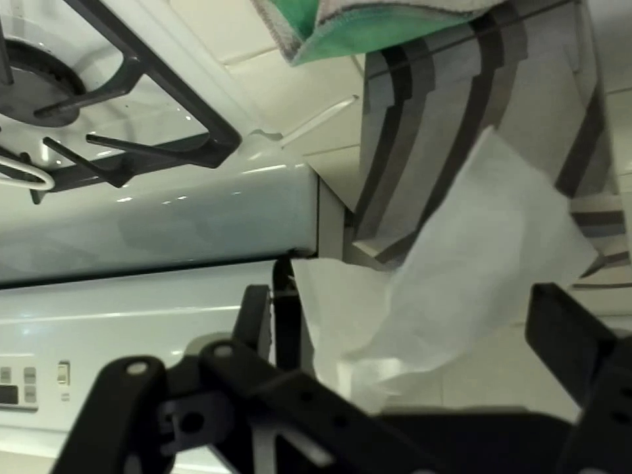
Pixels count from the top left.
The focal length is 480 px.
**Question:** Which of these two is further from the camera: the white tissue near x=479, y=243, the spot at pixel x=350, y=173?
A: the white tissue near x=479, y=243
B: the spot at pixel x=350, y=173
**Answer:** B

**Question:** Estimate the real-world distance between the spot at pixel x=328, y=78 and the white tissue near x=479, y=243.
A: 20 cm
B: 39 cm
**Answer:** A

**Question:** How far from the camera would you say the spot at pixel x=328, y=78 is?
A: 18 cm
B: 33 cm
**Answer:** B

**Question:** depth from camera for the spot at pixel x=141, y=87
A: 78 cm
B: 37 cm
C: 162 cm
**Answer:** B

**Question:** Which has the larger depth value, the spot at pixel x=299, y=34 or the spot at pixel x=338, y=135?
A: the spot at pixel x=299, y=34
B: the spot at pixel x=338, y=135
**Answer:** B

